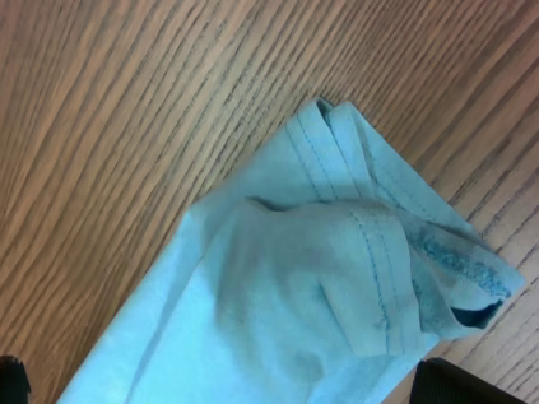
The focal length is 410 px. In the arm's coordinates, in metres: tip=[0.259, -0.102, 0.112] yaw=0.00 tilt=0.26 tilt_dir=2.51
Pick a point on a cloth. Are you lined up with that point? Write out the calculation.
Cloth: pixel (323, 269)
Going straight down, the gripper lands at: (260, 262)
Error right in the picture ≈ 0.025 m
Error up in the picture ≈ 0.001 m
Picture right, in the arm's axes = (cos(yaw), sin(yaw)) = (cos(0.00), sin(0.00)) = (1.000, 0.000)
Picture up, in the arm's axes = (-sin(yaw), cos(yaw)) = (0.000, 1.000)
Move = error right × picture right + error up × picture up = 0.025 × (1.000, 0.000) + 0.001 × (0.000, 1.000) = (0.025, 0.001) m
Target = tip + move = (0.259, -0.102) + (0.025, 0.001) = (0.284, -0.101) m
Distance to move = √(0.025² + 0.001²) = 0.025 m
Lined up (within 0.02 m)? 0.025 ≥ 0.02, so no
